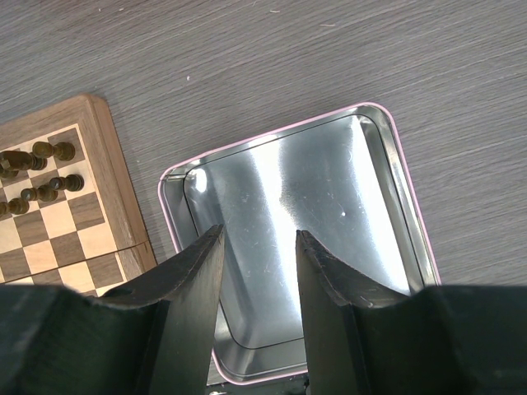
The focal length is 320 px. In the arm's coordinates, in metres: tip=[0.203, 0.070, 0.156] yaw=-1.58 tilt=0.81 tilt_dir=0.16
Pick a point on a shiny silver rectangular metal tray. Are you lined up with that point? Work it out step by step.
Shiny silver rectangular metal tray: at (328, 176)
Going straight down, the gripper lands at: (289, 205)
Gap right in the picture ≈ 0.033 m
Gap up in the picture ≈ 0.026 m
Picture right, in the arm's axes = (cos(yaw), sin(yaw)) = (cos(-1.58), sin(-1.58)) = (-0.009, -1.000)
Picture up, in the arm's axes = (-sin(yaw), cos(yaw)) = (1.000, -0.009)
Move = gap right × picture right + gap up × picture up = 0.033 × (-0.009, -1.000) + 0.026 × (1.000, -0.009) = (0.026, -0.033) m
Goal = tip + move = (0.203, 0.070) + (0.026, -0.033) = (0.229, 0.037) m
Distance to move = √(0.026² + (-0.033)²) = 0.042 m
Lined up (within 0.02 m)? 0.042 ≥ 0.02, so no
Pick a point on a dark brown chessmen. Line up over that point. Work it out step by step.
Dark brown chessmen: at (62, 151)
Going straight down, the gripper lands at: (289, 205)
Gap right in the picture ≈ -0.194 m
Gap up in the picture ≈ 0.045 m
Picture right, in the arm's axes = (cos(yaw), sin(yaw)) = (cos(-1.58), sin(-1.58)) = (-0.009, -1.000)
Picture up, in the arm's axes = (-sin(yaw), cos(yaw)) = (1.000, -0.009)
Move = gap right × picture right + gap up × picture up = -0.194 × (-0.009, -1.000) + 0.045 × (1.000, -0.009) = (0.047, 0.194) m
Goal = tip + move = (0.203, 0.070) + (0.047, 0.194) = (0.250, 0.264) m
Distance to move = √(0.047² + 0.194²) = 0.200 m
Already lined up (within 0.02 m)? 0.200 ≥ 0.02, so no
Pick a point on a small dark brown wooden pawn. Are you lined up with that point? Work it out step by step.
Small dark brown wooden pawn: at (44, 193)
Going straight down, the gripper lands at: (289, 205)
Gap right in the picture ≈ -0.217 m
Gap up in the picture ≈ 0.008 m
Picture right, in the arm's axes = (cos(yaw), sin(yaw)) = (cos(-1.58), sin(-1.58)) = (-0.009, -1.000)
Picture up, in the arm's axes = (-sin(yaw), cos(yaw)) = (1.000, -0.009)
Move = gap right × picture right + gap up × picture up = -0.217 × (-0.009, -1.000) + 0.008 × (1.000, -0.009) = (0.010, 0.217) m
Goal = tip + move = (0.203, 0.070) + (0.010, 0.217) = (0.213, 0.287) m
Distance to move = √(0.010² + 0.217²) = 0.217 m
Lined up (within 0.02 m)? 0.217 ≥ 0.02, so no
